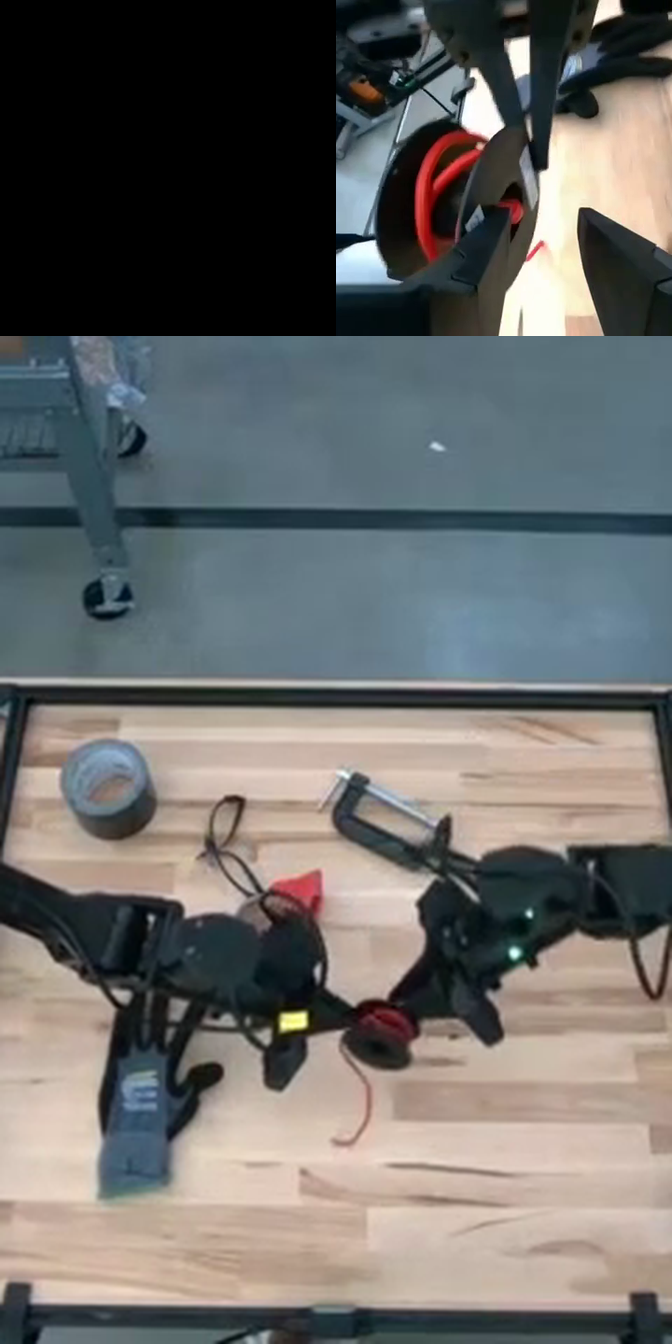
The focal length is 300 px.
Point column 495, row 111 lies at roughly 46.4 centimeters from the camera.
The distance between the lens and point column 538, row 75 is 12.7 centimeters.
Measured in 3D, the distance from point column 538, row 75 to point column 498, row 89 is 1.8 centimeters.
Comparing point column 498, row 89 and point column 593, row 194, the more distant object is point column 593, row 194.
The depth of point column 549, row 274 is 28.2 centimeters.
